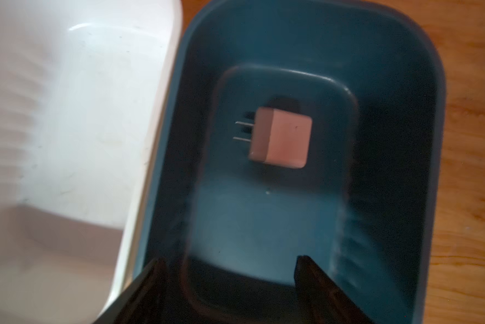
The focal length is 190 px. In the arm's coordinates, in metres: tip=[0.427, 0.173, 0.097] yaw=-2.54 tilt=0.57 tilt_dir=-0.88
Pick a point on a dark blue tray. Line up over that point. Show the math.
Dark blue tray: at (257, 229)
Spot straight below the gripper: (236, 229)
Gap right in the picture ≈ 0.020 m
Gap up in the picture ≈ 0.001 m
Picture right, in the arm's axes = (cos(yaw), sin(yaw)) = (cos(-2.54), sin(-2.54)) = (-0.824, -0.566)
Picture up, in the arm's axes = (-sin(yaw), cos(yaw)) = (0.566, -0.824)
Move = gap right × picture right + gap up × picture up = 0.020 × (-0.824, -0.566) + 0.001 × (0.566, -0.824) = (-0.016, -0.012) m
Goal = tip + move = (0.427, 0.173) + (-0.016, -0.012) = (0.411, 0.161) m
Length of the move = √((-0.016)² + (-0.012)²) = 0.02000 m
Lined up already (within 0.02 m)? 0.02000 ≥ 0.02, so no
